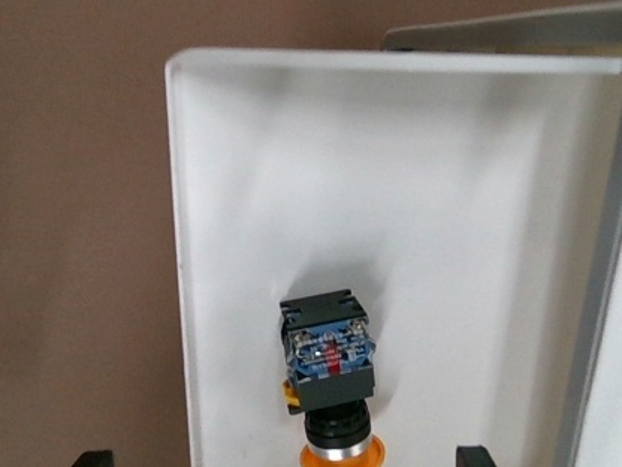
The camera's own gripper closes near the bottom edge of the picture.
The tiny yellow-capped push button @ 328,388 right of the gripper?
yes

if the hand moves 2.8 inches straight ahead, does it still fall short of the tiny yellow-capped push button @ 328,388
no

